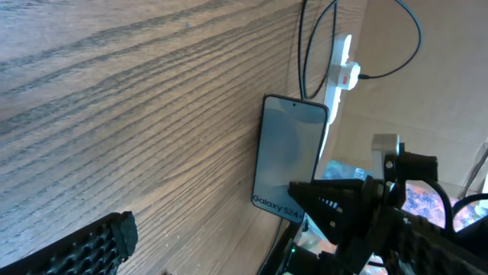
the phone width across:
2.8in
